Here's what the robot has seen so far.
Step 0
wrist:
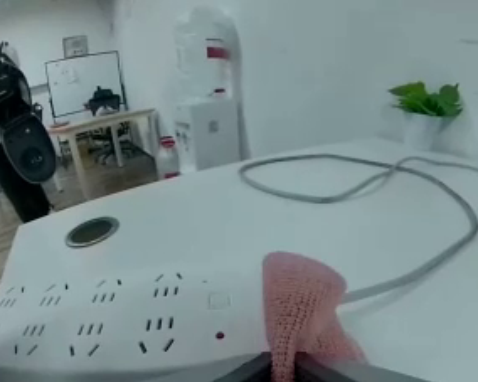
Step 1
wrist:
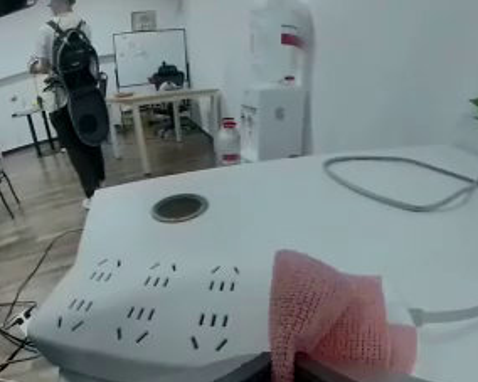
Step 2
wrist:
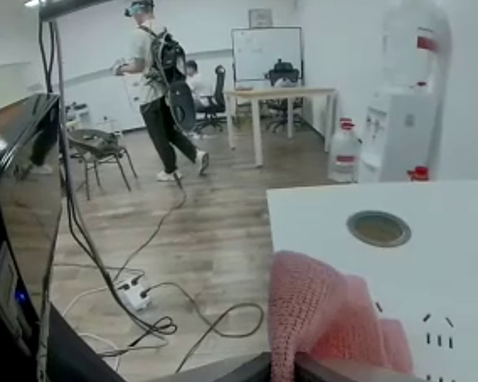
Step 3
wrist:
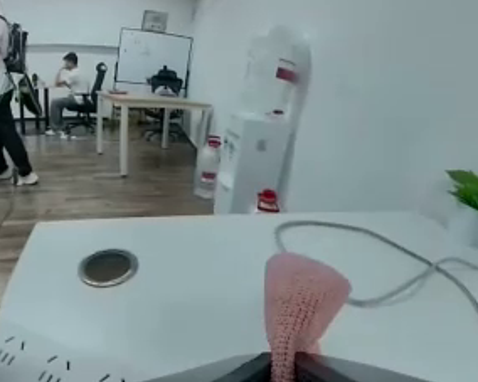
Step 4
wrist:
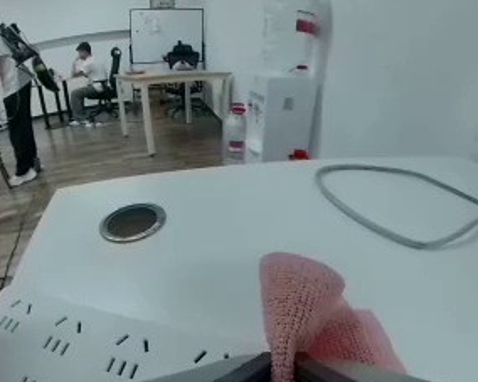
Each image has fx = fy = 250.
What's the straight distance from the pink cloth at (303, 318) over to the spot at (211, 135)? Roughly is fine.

3274 mm or so.

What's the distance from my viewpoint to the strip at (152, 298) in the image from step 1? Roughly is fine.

That's 146 mm.

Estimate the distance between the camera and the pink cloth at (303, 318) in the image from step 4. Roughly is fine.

The camera is 99 mm from the pink cloth at (303, 318) in the image from step 4.

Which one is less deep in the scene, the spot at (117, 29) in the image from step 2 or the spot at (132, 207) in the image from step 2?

I'd say the spot at (132, 207) in the image from step 2.

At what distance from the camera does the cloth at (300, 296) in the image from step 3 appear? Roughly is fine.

It's about 105 mm away.

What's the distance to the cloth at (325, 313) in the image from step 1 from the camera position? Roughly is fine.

About 102 mm.

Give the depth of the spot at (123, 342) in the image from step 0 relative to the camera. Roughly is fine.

Estimated at 122 mm.

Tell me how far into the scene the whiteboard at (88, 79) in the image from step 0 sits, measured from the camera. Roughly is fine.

Somewhere near 3869 mm.

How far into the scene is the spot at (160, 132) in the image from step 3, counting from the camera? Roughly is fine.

It's 4237 mm away.

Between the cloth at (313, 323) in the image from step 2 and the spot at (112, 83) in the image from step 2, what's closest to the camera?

The cloth at (313, 323) in the image from step 2, by the look of it.

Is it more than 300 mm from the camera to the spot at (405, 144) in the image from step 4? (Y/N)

Y

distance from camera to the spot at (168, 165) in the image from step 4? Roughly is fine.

I'd say 2452 mm.

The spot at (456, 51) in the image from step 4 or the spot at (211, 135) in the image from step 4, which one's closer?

Going with the spot at (456, 51) in the image from step 4.

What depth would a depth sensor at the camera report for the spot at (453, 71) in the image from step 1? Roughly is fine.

Roughly 584 mm from the viewpoint.

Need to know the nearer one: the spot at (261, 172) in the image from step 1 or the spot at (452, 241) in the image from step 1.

The spot at (452, 241) in the image from step 1 is closer to the camera.

